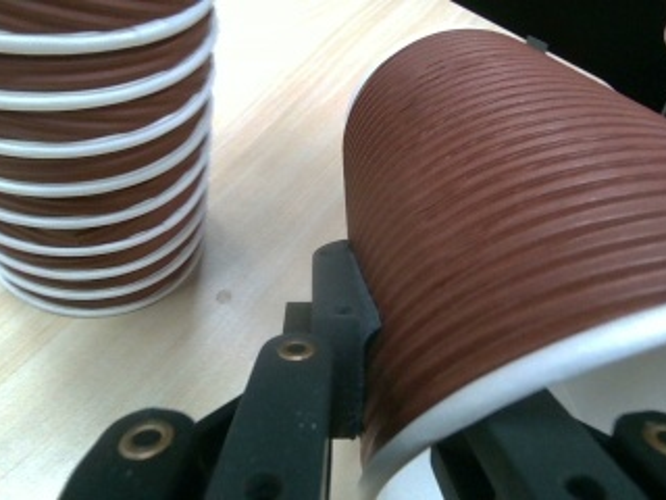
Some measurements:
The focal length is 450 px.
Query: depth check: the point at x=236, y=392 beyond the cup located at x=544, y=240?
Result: yes
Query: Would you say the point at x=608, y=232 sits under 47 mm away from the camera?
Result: no
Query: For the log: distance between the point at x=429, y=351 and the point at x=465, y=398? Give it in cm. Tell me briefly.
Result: From the point at x=429, y=351 to the point at x=465, y=398 it is 0.9 cm.
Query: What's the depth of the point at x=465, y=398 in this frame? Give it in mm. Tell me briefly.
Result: The point at x=465, y=398 appears at a camera distance of 63 mm.
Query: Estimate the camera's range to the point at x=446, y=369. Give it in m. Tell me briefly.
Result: Looking through the camera, the point at x=446, y=369 is about 0.067 m away.
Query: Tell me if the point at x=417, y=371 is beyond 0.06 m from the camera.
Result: yes
